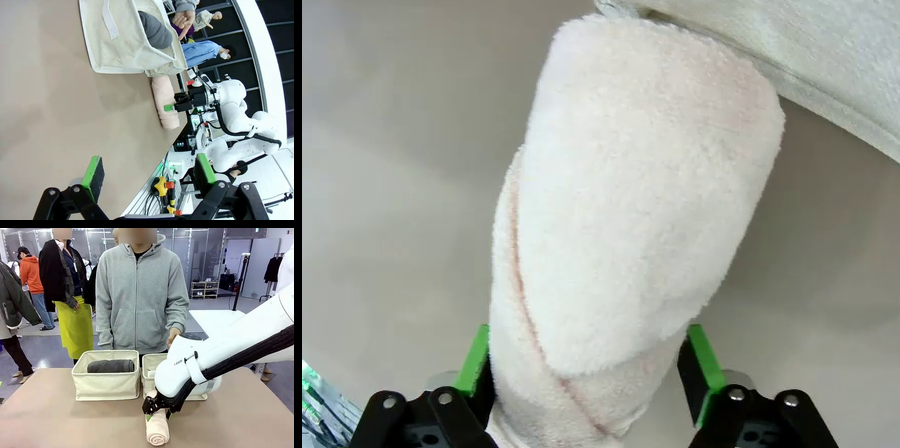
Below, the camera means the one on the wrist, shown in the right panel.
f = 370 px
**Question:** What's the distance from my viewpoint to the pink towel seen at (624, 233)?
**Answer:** I'd say 3.3 in.

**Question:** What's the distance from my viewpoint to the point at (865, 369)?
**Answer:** I'd say 6.0 in.

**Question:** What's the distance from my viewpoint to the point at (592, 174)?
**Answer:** I'd say 3.3 in.

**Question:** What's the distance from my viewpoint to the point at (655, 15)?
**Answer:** I'd say 5.1 in.

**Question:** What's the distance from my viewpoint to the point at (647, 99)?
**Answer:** I'd say 3.1 in.

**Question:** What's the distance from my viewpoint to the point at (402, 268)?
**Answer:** I'd say 7.7 in.

